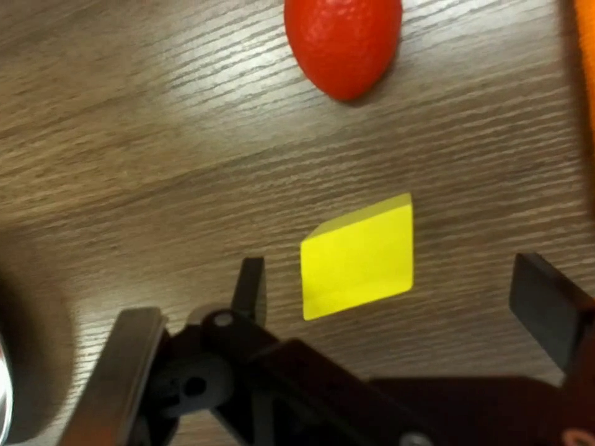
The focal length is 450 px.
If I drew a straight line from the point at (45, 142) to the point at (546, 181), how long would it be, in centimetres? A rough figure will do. 23 cm.
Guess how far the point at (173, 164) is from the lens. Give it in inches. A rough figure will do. 8 in.
